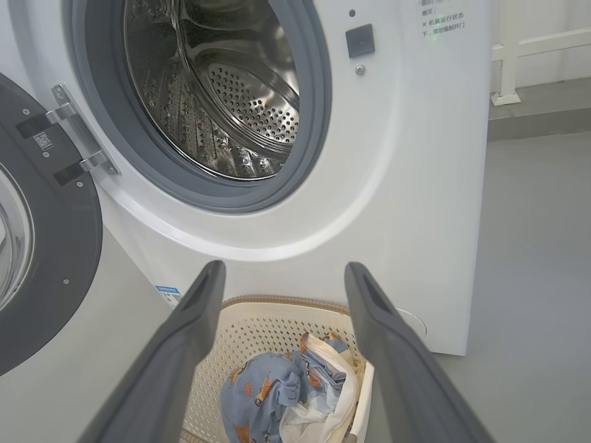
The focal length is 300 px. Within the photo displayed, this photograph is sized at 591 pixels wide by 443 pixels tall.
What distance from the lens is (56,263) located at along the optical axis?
0.406 metres

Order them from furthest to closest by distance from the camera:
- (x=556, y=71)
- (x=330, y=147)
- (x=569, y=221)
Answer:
1. (x=556, y=71)
2. (x=569, y=221)
3. (x=330, y=147)

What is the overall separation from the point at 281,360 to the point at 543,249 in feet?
1.742

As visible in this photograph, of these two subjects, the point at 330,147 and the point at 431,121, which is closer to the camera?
the point at 431,121

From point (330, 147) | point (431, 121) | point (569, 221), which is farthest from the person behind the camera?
point (569, 221)

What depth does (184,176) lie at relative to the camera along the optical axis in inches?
17.62

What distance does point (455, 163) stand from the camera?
275 millimetres

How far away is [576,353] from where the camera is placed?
430 millimetres

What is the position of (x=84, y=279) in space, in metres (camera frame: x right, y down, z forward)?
(-0.317, 0.087, 0.436)

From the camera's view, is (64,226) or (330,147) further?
(64,226)

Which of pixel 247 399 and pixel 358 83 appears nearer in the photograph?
pixel 358 83

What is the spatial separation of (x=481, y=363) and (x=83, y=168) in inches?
25.20

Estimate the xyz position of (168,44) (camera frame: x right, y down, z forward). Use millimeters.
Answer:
(-234, -327, 542)

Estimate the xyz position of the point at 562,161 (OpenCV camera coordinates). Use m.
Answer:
(0.686, -0.155, 0.807)

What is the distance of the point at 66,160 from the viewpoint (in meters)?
0.398

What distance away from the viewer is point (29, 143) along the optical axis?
1.182ft

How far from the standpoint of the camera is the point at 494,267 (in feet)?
1.915

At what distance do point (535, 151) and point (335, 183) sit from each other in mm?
813

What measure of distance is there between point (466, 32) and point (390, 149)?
4.06 inches

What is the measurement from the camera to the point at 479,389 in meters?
0.427

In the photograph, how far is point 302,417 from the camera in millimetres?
379

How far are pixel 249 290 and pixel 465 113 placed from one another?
1.295 feet

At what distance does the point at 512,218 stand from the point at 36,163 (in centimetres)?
85.7
